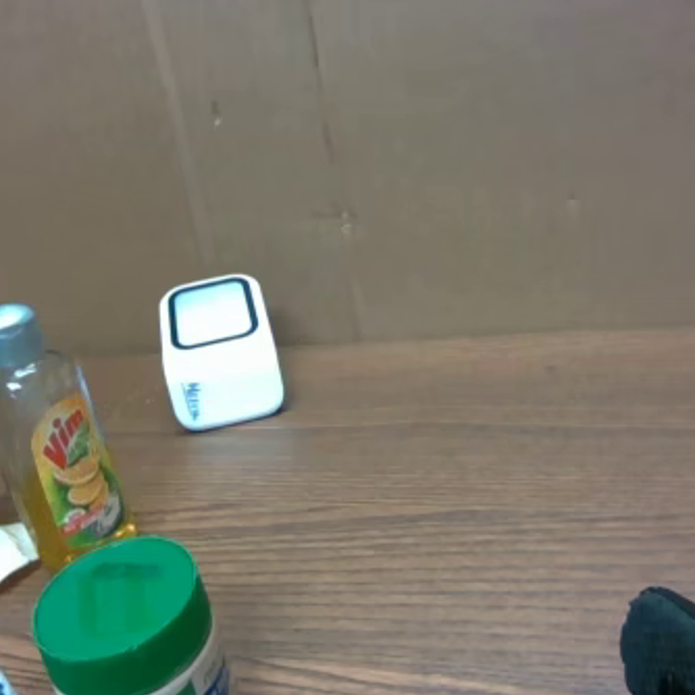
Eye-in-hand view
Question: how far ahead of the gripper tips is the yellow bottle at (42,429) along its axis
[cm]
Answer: Still 24.7 cm.

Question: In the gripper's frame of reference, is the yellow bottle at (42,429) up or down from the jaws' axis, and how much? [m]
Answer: For the arm to point straight at the yellow bottle at (42,429), its up/down shift in the gripper's frame is 0.110 m down.

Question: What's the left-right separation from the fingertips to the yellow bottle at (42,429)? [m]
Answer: 0.143 m to the left to line up with the yellow bottle at (42,429).

